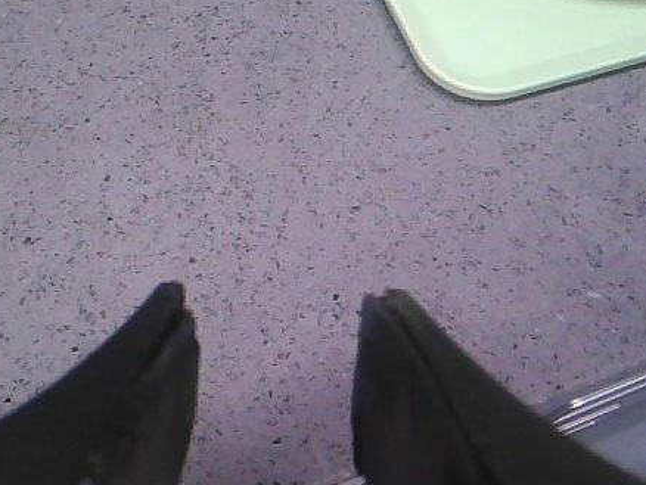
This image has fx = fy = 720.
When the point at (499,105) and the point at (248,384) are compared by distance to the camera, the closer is the point at (248,384).
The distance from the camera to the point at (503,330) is 29.1 centimetres.
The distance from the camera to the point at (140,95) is 32.8 centimetres.
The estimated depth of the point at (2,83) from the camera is 32.5 centimetres.
